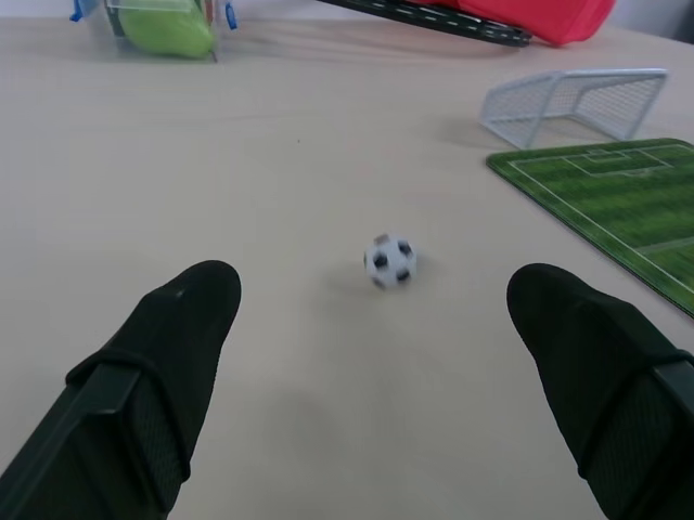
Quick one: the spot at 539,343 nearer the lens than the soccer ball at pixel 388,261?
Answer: Yes.
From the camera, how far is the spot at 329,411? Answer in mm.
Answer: About 127 millimetres.
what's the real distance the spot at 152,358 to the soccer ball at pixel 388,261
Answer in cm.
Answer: About 12 centimetres.
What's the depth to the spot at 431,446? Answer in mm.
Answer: About 120 millimetres.
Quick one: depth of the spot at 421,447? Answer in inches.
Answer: About 5 inches.
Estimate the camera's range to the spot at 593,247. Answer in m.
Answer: About 0.21 metres.
